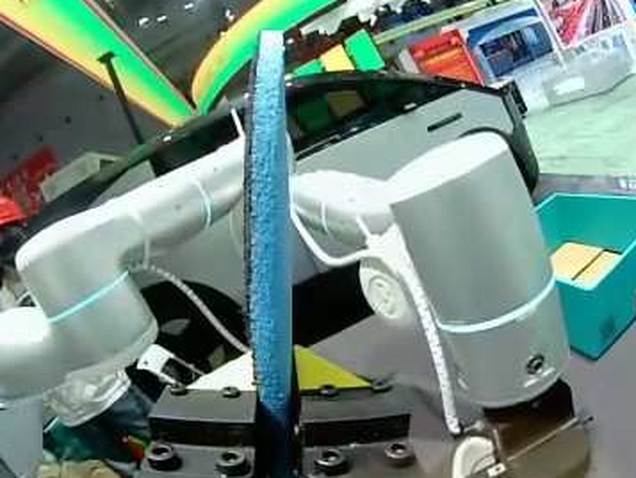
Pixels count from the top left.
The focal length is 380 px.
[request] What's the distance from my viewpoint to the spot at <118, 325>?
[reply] I'd estimate 37.6 cm.
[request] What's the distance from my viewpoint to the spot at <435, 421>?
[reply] It's roughly 56.2 cm from the lens.
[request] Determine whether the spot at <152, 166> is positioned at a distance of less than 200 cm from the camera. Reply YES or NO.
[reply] NO
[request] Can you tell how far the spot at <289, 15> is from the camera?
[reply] It's about 594.2 cm away.
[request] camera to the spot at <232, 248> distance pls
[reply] Approximately 268.4 cm.
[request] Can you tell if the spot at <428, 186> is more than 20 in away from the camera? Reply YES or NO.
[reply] NO
